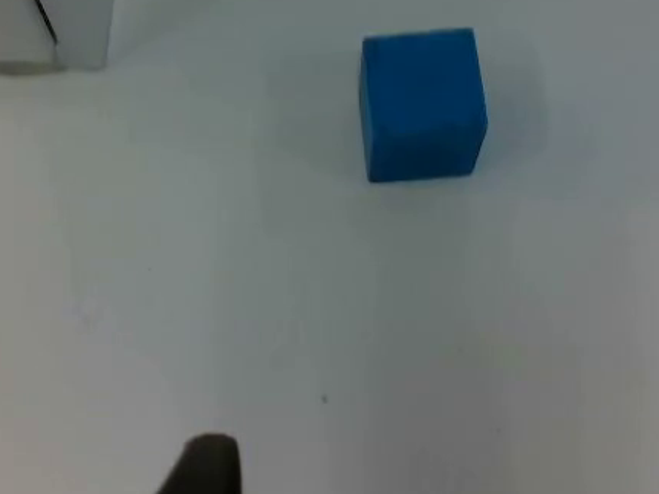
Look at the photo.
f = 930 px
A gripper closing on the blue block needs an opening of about 2.1 inches.
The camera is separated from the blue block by 15.6 inches.
